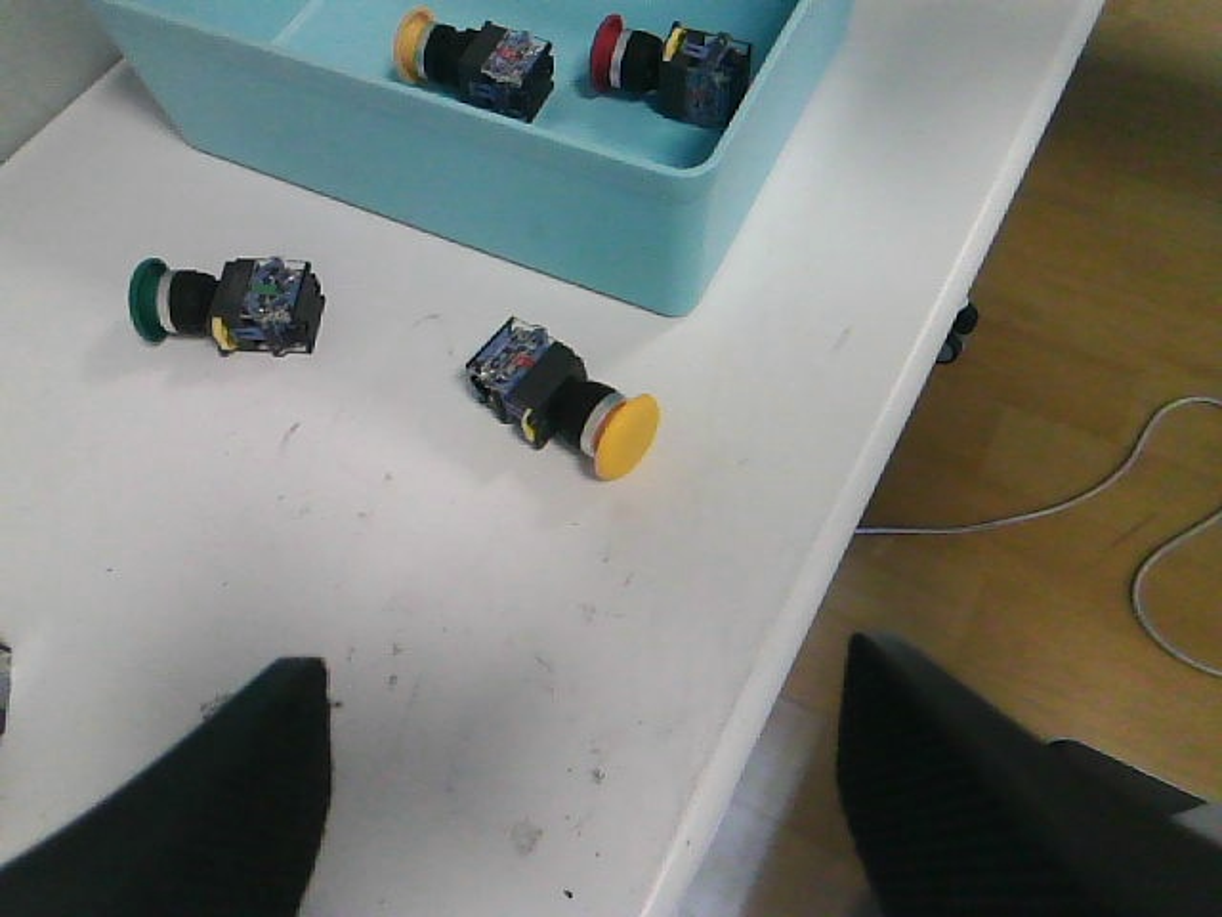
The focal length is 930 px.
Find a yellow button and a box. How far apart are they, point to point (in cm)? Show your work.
Yellow button: at (631, 430), depth ≈ 36.5 cm
Box: at (608, 195), depth ≈ 35.9 cm
Gap across the image ≈ 9.1 cm
Depth gap = 36.5 - 35.9 = 0.6 cm
Distance = √(gap across the image² + depth gap²) = √(9.1² + 0.6²) = 9.1 cm
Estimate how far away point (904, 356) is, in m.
0.405
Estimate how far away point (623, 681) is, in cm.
34.3
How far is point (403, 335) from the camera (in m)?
0.428
